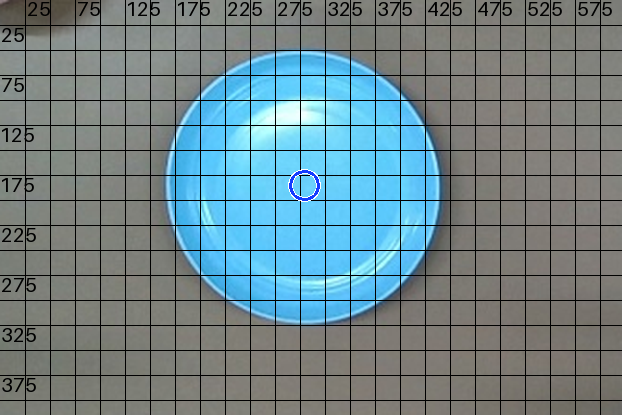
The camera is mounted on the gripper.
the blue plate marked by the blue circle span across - 201 mm
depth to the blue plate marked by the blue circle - 544 mm
